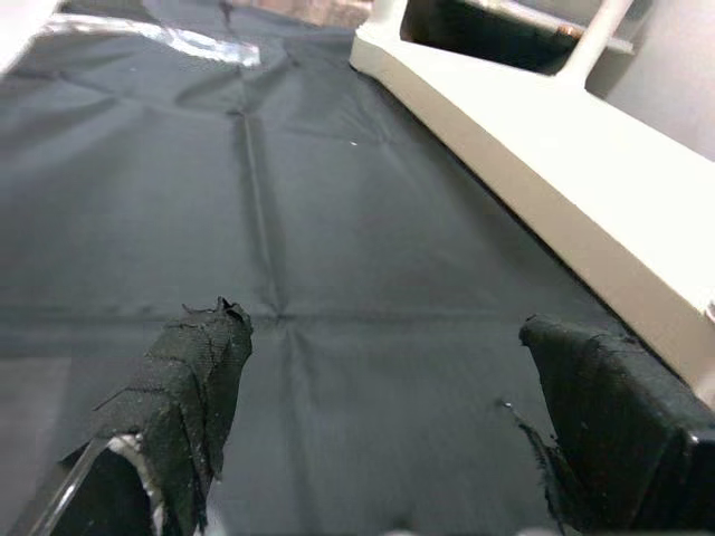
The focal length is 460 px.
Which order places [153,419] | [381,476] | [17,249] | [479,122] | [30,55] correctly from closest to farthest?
[153,419] < [381,476] < [17,249] < [30,55] < [479,122]

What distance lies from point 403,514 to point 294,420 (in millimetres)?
51

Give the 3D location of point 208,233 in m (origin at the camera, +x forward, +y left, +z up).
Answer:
(0.236, 0.080, 0.018)

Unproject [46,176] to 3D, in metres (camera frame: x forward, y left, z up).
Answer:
(0.232, 0.162, 0.047)

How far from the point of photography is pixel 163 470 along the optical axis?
0.064 m

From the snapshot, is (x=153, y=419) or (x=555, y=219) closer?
(x=153, y=419)

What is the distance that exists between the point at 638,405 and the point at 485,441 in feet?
0.434

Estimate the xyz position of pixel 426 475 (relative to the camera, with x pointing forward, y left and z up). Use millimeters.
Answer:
(170, -24, -78)

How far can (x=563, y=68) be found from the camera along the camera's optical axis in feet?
2.254

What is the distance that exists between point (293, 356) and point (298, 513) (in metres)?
0.063

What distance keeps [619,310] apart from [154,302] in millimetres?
272

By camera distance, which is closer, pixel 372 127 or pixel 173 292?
pixel 173 292

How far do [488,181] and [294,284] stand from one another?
0.750 ft

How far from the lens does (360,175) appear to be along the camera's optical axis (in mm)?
336

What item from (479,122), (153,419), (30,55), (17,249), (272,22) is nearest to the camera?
(153,419)

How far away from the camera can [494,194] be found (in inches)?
15.12

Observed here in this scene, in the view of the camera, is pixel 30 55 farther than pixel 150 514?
Yes

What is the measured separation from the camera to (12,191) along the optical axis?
0.217 metres

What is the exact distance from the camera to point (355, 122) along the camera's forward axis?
1.349 ft

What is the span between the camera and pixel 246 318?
0.101m

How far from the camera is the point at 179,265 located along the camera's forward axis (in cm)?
21.4

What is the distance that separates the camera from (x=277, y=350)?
0.634ft

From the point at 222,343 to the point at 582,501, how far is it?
0.069 meters
